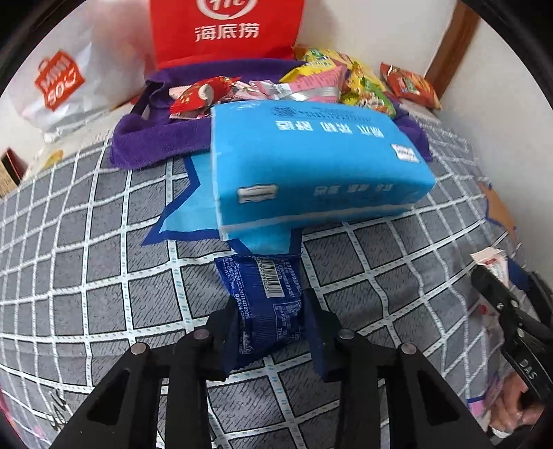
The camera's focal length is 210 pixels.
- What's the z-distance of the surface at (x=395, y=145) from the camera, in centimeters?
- 12.1 centimeters
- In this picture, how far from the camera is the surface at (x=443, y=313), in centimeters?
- 12.3 centimeters
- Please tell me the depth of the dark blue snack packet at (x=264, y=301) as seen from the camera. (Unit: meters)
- 0.106 meters
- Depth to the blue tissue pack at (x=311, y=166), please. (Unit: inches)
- 4.0 inches
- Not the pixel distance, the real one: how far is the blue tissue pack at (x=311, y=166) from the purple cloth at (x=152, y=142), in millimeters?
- 130 millimeters
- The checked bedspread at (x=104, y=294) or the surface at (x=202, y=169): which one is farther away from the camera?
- The surface at (x=202, y=169)
